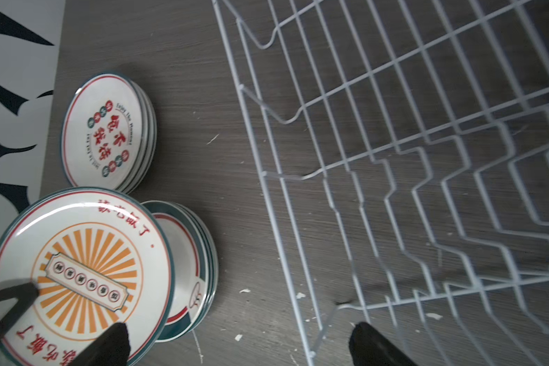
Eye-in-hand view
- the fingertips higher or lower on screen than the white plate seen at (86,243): lower
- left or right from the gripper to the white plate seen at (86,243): left
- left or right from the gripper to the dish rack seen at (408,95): right
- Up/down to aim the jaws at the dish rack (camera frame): up
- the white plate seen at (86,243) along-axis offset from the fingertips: 14 cm
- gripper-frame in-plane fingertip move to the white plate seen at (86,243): left: 17 cm and down: 7 cm
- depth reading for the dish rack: 26 cm
